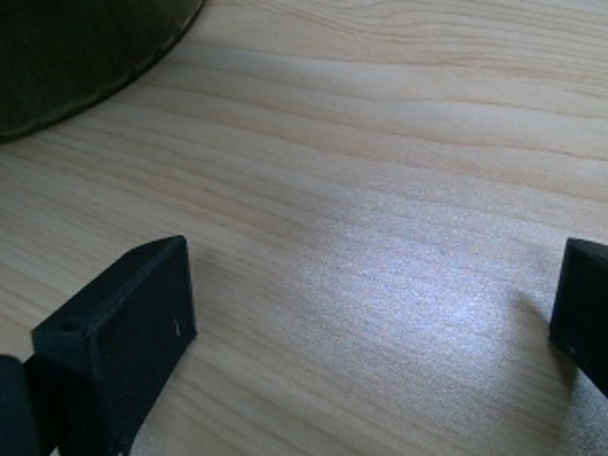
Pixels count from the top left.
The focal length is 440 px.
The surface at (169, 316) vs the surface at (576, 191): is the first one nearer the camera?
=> Yes
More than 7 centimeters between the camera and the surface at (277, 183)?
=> Yes
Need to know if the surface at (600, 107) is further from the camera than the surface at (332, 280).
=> Yes
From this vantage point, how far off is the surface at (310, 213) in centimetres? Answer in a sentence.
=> The z-distance from the camera to the surface at (310, 213) is 11.5 centimeters.
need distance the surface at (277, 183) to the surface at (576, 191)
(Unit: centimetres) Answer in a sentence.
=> Between the surface at (277, 183) and the surface at (576, 191), the distance is 8.2 centimeters.
